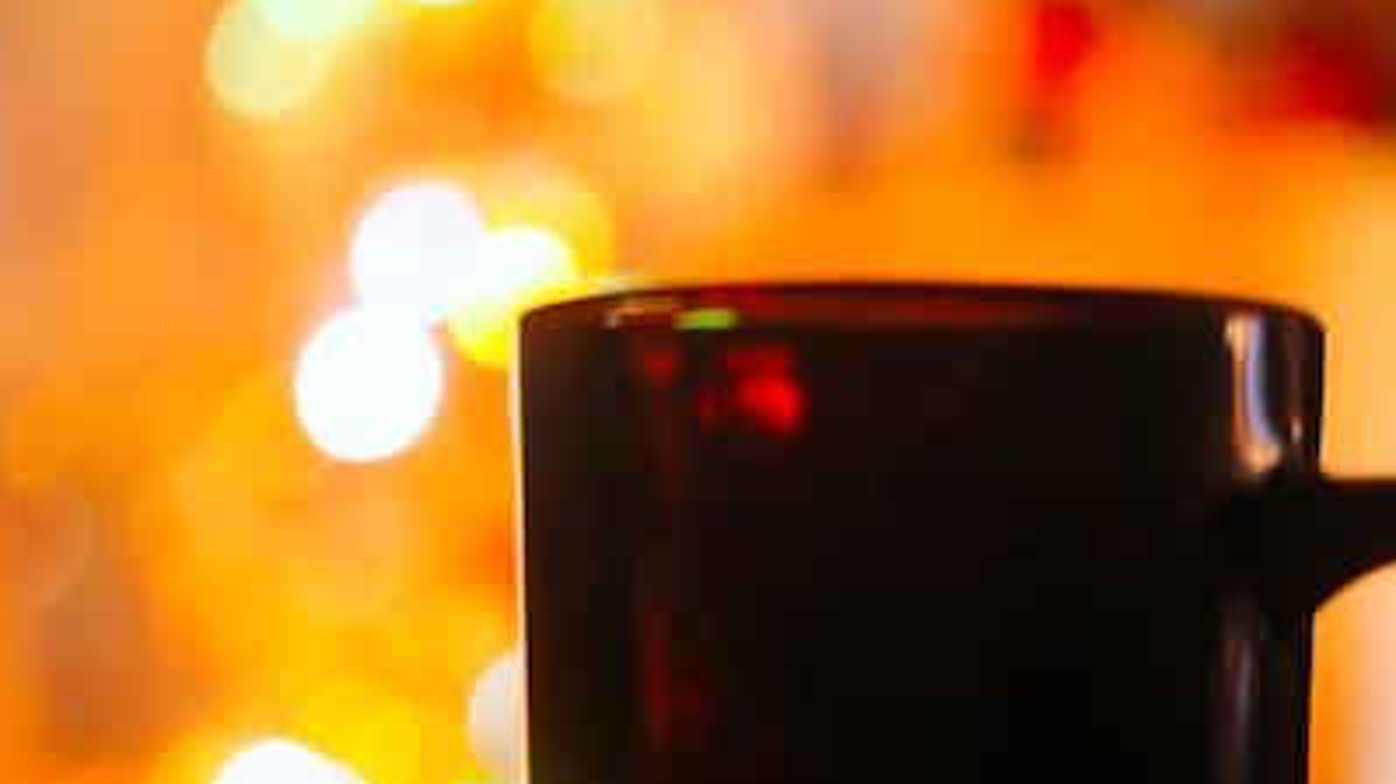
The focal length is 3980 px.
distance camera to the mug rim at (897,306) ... 40 centimetres
